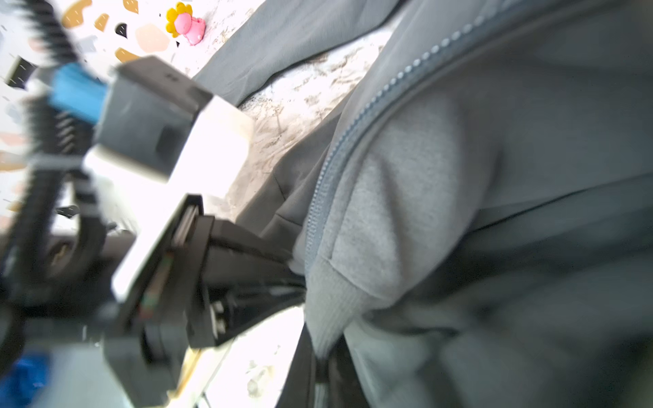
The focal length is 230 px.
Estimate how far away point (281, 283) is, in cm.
14.0
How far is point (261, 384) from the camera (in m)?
0.190
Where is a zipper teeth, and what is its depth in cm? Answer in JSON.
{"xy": [493, 13], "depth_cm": 5.1}
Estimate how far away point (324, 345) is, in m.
0.076
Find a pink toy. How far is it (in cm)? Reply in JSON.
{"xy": [187, 26], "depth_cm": 39.3}
